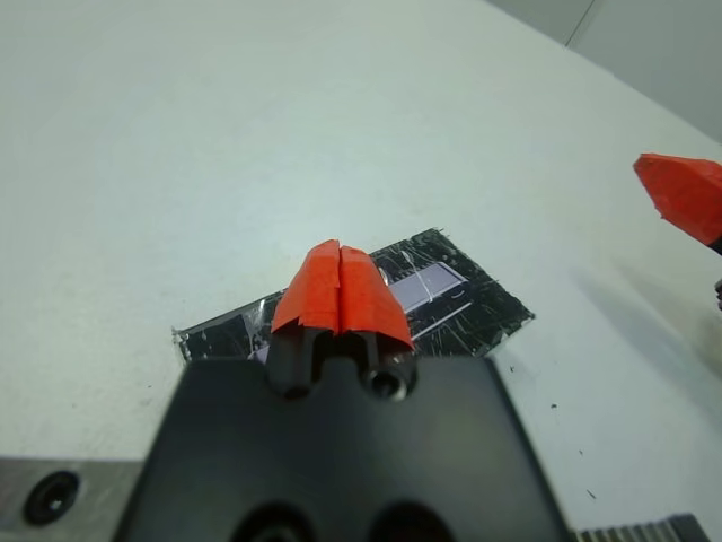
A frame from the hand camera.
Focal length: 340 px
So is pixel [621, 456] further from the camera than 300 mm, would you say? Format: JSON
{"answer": false}
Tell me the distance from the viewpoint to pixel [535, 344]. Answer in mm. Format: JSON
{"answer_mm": 167}
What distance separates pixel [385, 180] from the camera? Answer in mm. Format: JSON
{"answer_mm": 225}
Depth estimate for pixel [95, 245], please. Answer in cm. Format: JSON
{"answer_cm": 14.0}
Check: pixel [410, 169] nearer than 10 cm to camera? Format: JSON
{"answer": false}
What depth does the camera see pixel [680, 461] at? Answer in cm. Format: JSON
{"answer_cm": 14.6}
